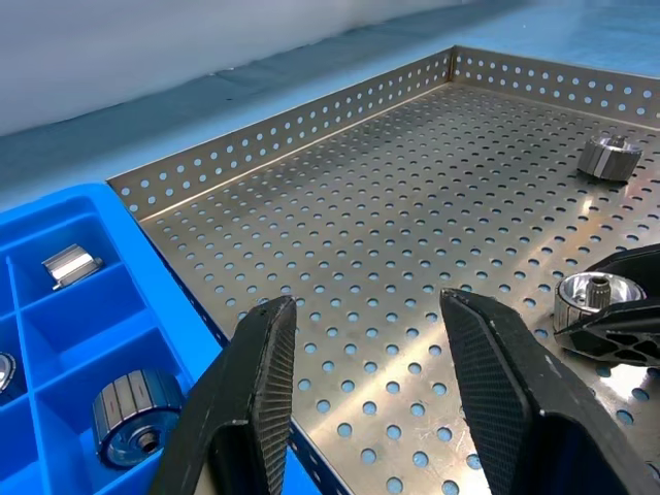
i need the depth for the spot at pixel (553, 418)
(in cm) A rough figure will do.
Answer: 6 cm
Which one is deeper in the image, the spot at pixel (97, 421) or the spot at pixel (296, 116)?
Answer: the spot at pixel (296, 116)
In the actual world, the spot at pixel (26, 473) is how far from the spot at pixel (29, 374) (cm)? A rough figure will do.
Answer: 5 cm
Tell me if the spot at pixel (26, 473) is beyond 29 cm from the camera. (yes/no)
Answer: no
